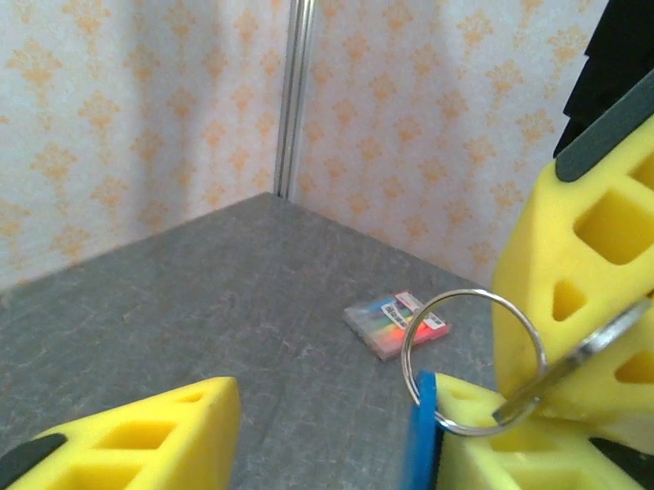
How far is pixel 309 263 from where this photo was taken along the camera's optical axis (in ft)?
2.350

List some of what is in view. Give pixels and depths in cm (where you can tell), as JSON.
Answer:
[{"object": "ring", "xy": [470, 357]}, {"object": "key", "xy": [582, 355], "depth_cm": 5.7}, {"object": "blue tag", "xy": [420, 434]}]

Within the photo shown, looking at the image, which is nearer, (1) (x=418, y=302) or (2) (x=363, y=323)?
(2) (x=363, y=323)

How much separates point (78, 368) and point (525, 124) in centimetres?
73.5

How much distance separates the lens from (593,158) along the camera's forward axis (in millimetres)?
69

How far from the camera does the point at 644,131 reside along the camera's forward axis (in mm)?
67

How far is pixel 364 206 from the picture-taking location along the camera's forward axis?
0.891 metres

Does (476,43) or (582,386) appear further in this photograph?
(476,43)

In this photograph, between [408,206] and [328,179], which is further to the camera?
[328,179]

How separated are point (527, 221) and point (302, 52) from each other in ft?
2.785

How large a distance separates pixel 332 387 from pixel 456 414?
0.440 meters

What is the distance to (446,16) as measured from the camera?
67.2cm

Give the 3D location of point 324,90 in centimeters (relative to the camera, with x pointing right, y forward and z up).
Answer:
(0.5, 84.5, 32.8)

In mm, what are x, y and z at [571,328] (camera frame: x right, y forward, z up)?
(38, 61, -13)

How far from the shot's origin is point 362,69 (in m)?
0.786

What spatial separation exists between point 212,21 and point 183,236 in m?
0.367

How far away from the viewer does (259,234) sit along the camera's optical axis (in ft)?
2.548

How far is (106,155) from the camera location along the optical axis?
601 mm
